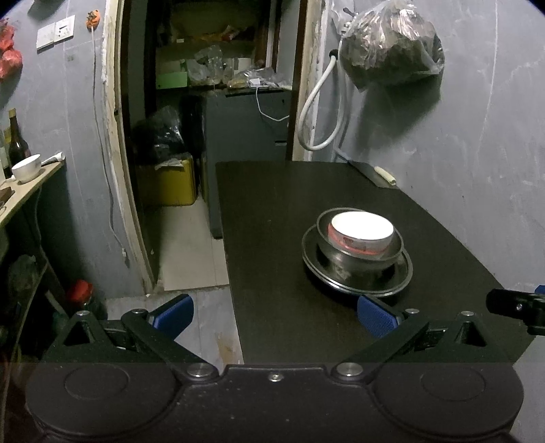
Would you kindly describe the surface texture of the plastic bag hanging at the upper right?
It looks crinkled and shiny, with many folds.
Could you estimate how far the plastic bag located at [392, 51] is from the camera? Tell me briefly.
The camera is 16.3 in from the plastic bag located at [392, 51].
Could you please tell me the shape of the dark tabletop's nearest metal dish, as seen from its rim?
Its rim is round.
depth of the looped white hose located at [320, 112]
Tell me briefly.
It's about 35.6 in away.
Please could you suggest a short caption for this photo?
Robot gripper facing metal bowls on a dark table
